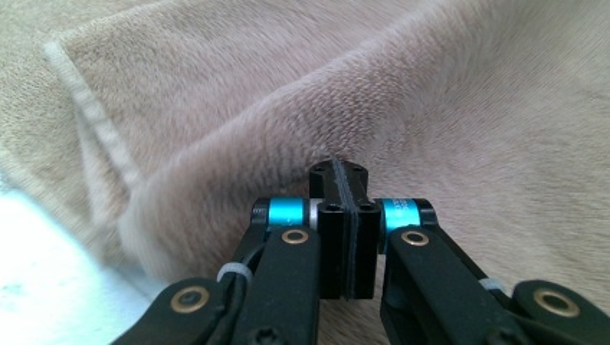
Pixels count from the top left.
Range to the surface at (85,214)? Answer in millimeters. Depth: 123 mm.
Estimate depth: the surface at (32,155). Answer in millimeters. About 135 mm from the camera.
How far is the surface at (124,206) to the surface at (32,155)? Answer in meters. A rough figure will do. The distance is about 0.07 m.
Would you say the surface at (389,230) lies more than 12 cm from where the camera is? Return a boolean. False
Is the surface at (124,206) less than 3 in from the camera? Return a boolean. False
